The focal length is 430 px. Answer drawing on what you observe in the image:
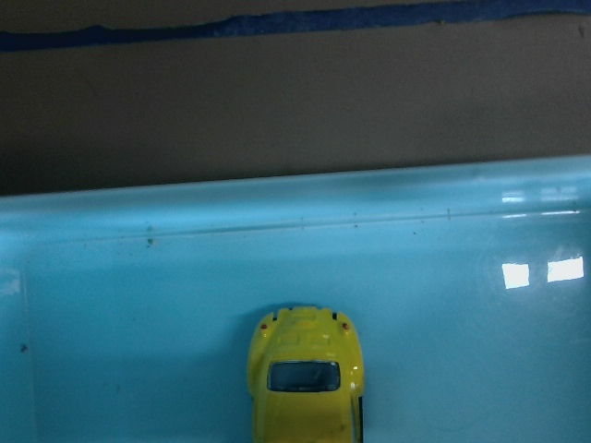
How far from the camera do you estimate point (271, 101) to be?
0.19m

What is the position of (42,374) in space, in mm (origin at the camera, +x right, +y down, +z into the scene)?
(-117, 71, 196)

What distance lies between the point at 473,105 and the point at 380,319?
10.4 centimetres

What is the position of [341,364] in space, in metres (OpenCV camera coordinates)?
(0.017, 0.054, 0.159)

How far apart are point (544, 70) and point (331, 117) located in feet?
0.32

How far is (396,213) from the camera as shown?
18.8 cm

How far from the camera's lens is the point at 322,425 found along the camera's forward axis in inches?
5.97

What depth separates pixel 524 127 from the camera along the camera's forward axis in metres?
0.19

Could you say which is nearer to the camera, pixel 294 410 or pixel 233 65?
pixel 294 410

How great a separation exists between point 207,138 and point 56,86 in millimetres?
76

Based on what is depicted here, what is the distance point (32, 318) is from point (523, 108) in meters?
0.24

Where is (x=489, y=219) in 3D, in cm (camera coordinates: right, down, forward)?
(8.5, 0.0, 18.7)

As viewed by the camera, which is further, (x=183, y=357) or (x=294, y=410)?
(x=183, y=357)

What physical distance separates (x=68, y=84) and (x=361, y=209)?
0.484 ft

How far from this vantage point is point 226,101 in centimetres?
19.5

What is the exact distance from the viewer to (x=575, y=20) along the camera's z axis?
189 millimetres

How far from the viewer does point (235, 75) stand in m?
0.20

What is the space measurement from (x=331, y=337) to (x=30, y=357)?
140mm

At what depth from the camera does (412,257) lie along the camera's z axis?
7.42 inches

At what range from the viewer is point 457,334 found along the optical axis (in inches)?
7.36
